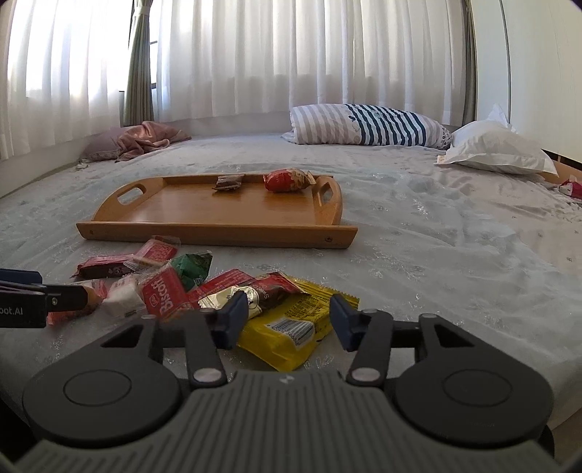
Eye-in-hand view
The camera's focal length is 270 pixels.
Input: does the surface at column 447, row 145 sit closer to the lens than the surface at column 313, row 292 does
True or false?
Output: False
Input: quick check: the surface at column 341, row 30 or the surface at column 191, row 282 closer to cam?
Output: The surface at column 191, row 282
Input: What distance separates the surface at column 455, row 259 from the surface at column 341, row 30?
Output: 1744 millimeters
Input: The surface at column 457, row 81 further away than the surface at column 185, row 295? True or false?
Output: True
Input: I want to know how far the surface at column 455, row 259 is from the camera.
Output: 260 millimeters
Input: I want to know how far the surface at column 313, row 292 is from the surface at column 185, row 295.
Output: 92 millimeters
